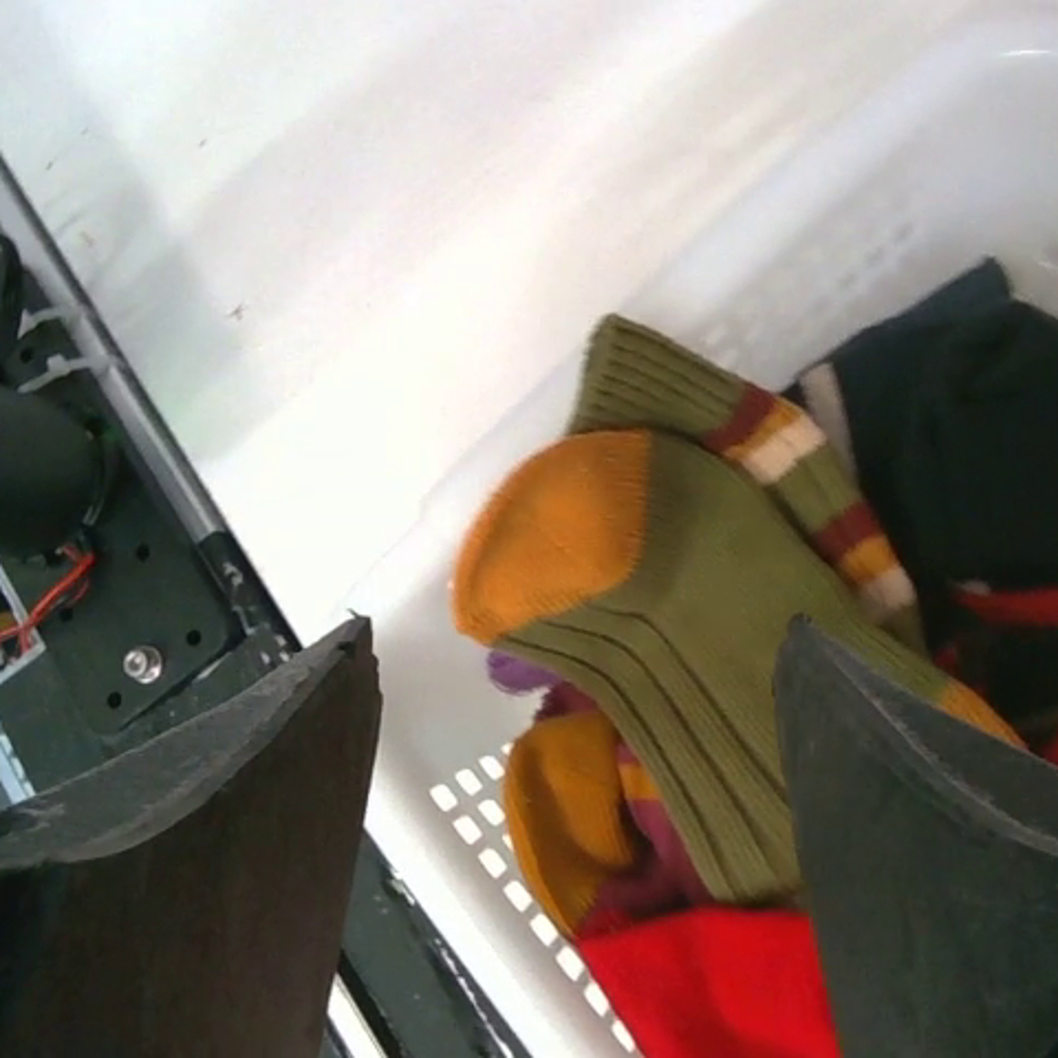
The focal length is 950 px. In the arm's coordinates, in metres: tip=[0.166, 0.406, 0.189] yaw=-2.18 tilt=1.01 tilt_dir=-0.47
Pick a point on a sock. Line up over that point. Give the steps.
Sock: at (640, 574)
Spot straight below the gripper: (669, 633)
Offset right in the picture ≈ -0.005 m
Offset up in the picture ≈ 0.016 m
Picture right, in the arm's axes = (cos(yaw), sin(yaw)) = (cos(-2.18), sin(-2.18)) = (-0.572, -0.820)
Picture up, in the arm's axes = (-sin(yaw), cos(yaw)) = (0.820, -0.572)
Move = offset right * picture right + offset up * picture up = -0.005 * (-0.572, -0.820) + 0.016 * (0.820, -0.572) = (0.016, -0.005) m
Goal = tip + move = (0.166, 0.406) + (0.016, -0.005) = (0.182, 0.401) m
Length of the move = sqrt(0.016^2 + (-0.005)^2) = 0.017 m
Already lined up (within 0.02 m)? 0.017 < 0.02, so yes
